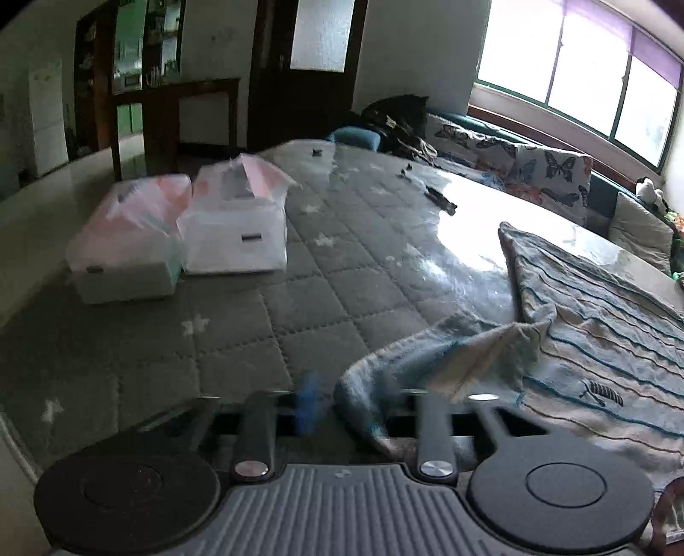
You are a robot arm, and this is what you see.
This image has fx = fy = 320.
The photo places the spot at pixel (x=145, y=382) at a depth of 0.17 meters.
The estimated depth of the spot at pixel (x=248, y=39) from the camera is 1.65 meters.
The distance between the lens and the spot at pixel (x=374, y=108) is 1.70 meters.
